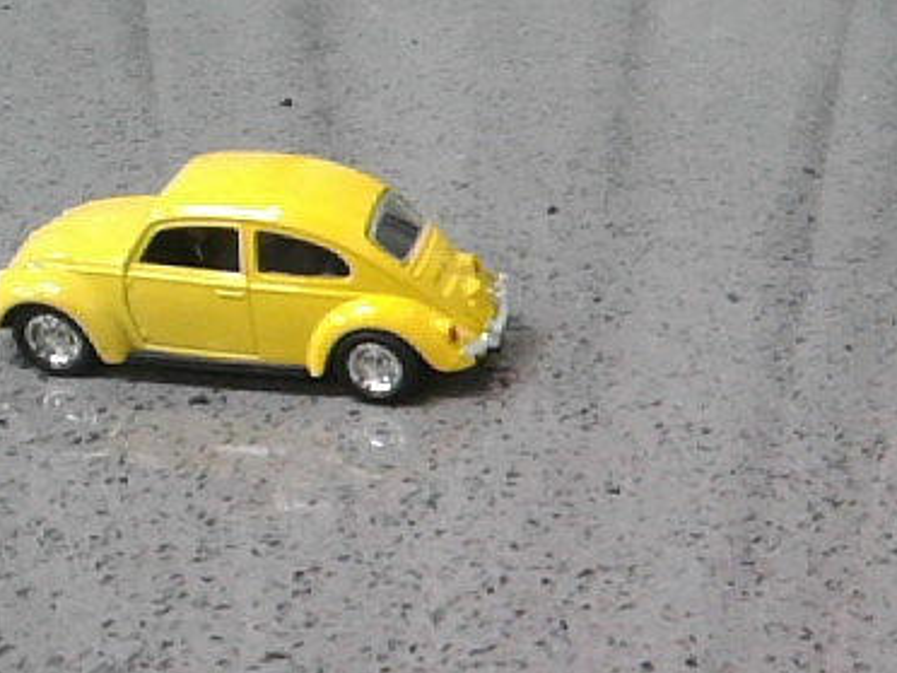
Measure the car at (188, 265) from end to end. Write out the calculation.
Real size ≈ 10.7 cm
Endpoints: (14, 251), (507, 292)
Size in pixels = √((507 − 14)² + (292 − 251)²) = 495 px
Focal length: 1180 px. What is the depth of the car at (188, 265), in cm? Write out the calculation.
Depth = focal length × real size / size in pixels = 1180 × 10.7 / 495 = 25.5 cm
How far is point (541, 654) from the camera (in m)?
0.200
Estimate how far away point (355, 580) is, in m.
0.213
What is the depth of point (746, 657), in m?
0.202
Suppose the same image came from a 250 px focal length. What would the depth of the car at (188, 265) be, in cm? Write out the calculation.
Depth = focal length × real size / size in pixels = 250 × 10.7 / 495 = 5.4 cm
